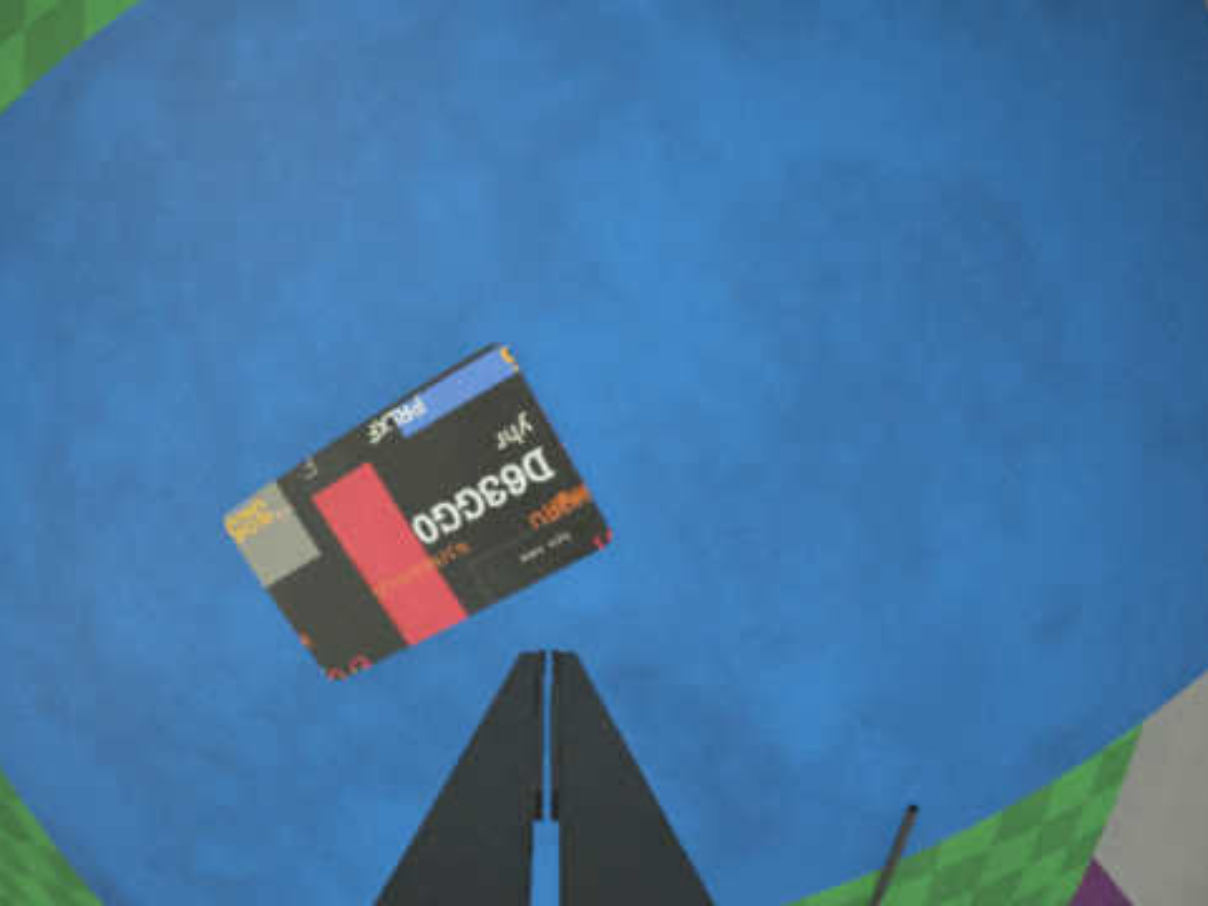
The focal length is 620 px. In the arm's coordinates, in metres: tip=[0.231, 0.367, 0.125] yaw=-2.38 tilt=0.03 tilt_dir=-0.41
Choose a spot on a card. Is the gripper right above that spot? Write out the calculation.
Card: at (419, 517)
Spot straight below the gripper: (550, 604)
Offset right in the image ≈ -0.032 m
Offset up in the image ≈ 0.022 m
Image right, in the arm's axes = (cos(yaw), sin(yaw)) = (cos(-2.38), sin(-2.38)) = (-0.724, -0.690)
Image up, in the arm's axes = (-sin(yaw), cos(yaw)) = (0.690, -0.724)
Move = offset right × image right + offset up × image up = -0.032 × (-0.724, -0.690) + 0.022 × (0.690, -0.724) = (0.038, 0.006) m
Goal = tip + move = (0.231, 0.367) + (0.038, 0.006) = (0.269, 0.373) m
Length of the move = √(0.038² + 0.006²) = 0.038 m
Lined up (within 0.02 m)? 0.038 ≥ 0.02, so no
